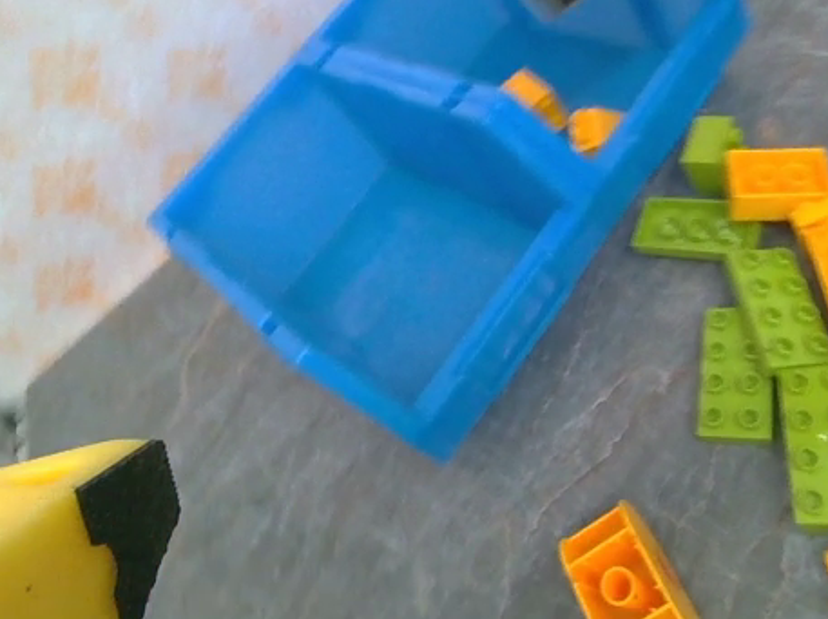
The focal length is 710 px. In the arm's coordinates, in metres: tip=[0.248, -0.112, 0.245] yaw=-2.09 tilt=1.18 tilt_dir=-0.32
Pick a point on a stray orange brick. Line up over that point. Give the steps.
Stray orange brick: at (625, 592)
Spot straight below the gripper: below the image
Offset right in the image ~ -0.056 m
Offset up in the image ~ 0.028 m
Image right, in the arm's axes = (cos(yaw), sin(yaw)) = (cos(-2.09), sin(-2.09)) = (-0.496, -0.868)
Image up, in the arm's axes = (-sin(yaw), cos(yaw)) = (0.868, -0.496)
Move = offset right * image right + offset up * image up = -0.056 * (-0.496, -0.868) + 0.028 * (0.868, -0.496) = (0.052, 0.035) m
Target = tip + move = (0.248, -0.112) + (0.052, 0.035) = (0.300, -0.077) m
Length of the move = sqrt(0.052**2 + 0.035**2) = 0.063 m
Lined up before the move (within 0.02 m)? 0.063 >= 0.02, so no
